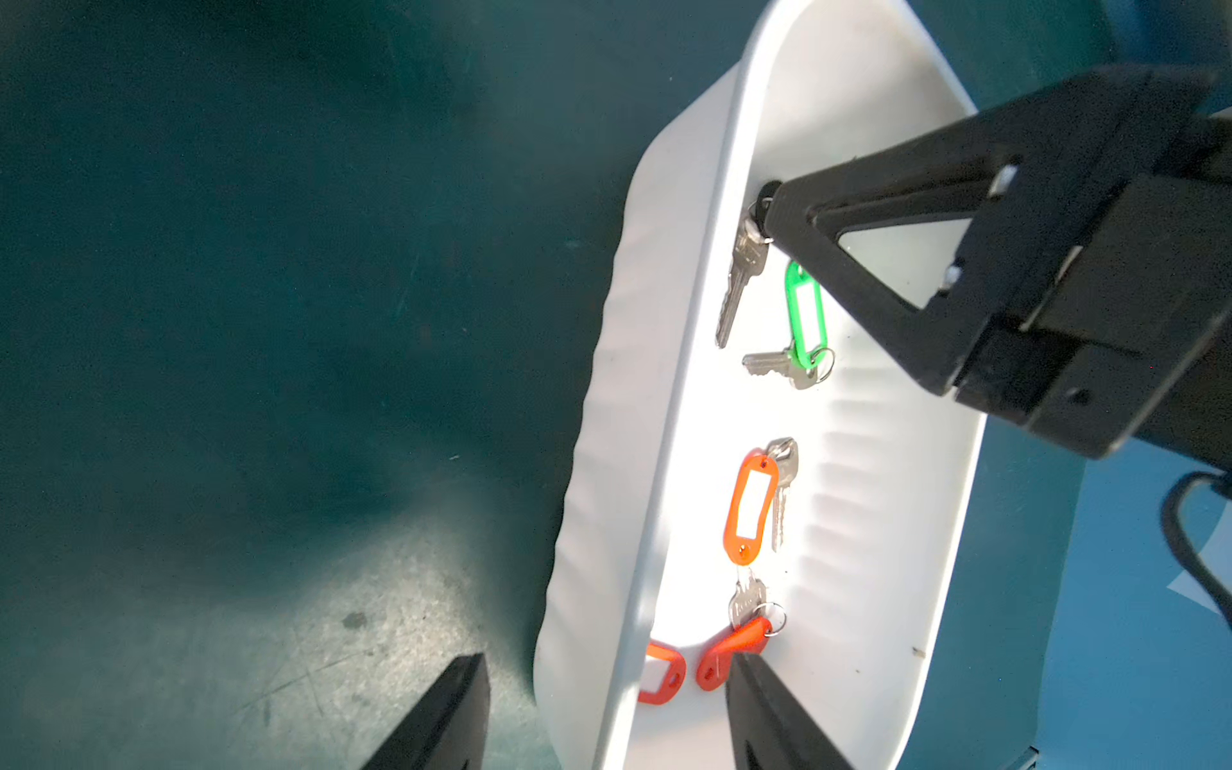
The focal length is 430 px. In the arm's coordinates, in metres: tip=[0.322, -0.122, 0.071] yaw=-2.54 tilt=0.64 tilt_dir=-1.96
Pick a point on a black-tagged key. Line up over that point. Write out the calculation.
Black-tagged key: pixel (740, 280)
Where the gripper would land: (609, 653)
Gap right in the image ≈ 0.089 m
Gap up in the image ≈ 0.086 m
Image right, in the arm's axes = (cos(yaw), sin(yaw)) = (cos(-2.54), sin(-2.54)) = (-0.824, -0.566)
Image up, in the arm's axes = (-sin(yaw), cos(yaw)) = (0.566, -0.824)
Move = gap right × image right + gap up × image up = 0.089 × (-0.824, -0.566) + 0.086 × (0.566, -0.824) = (-0.025, -0.121) m
New position = tip + move = (0.322, -0.122) + (-0.025, -0.121) = (0.297, -0.243) m
Length of the move = √((-0.025)² + (-0.121)²) = 0.124 m
Lined up before moving (within 0.02 m)? 0.124 ≥ 0.02, so no
